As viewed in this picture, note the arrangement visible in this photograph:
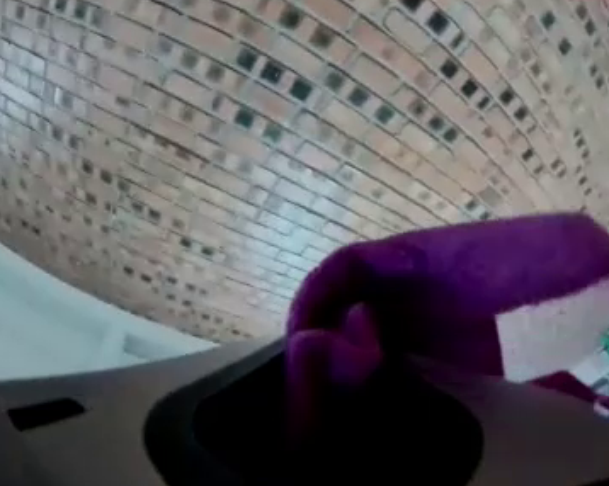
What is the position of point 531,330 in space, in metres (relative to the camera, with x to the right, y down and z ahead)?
(1.639, 0.712, 1.481)

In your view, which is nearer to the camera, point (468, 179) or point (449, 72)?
point (449, 72)

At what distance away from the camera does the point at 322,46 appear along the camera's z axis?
43.9cm

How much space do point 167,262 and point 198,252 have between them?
154 mm

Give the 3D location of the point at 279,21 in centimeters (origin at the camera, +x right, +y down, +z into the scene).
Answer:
(-5.7, -44.7, 40.2)

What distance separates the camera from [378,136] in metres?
0.581

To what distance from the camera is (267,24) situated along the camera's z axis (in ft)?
1.336

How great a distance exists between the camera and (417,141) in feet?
1.920

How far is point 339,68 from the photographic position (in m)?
0.470

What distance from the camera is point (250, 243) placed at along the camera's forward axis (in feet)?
2.738

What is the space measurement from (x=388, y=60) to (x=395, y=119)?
0.472ft

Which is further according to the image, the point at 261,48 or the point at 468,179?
the point at 468,179

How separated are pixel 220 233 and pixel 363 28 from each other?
2.279ft

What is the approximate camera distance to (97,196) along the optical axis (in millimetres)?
706

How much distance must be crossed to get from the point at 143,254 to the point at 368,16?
40.07 inches

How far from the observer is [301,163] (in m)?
0.636
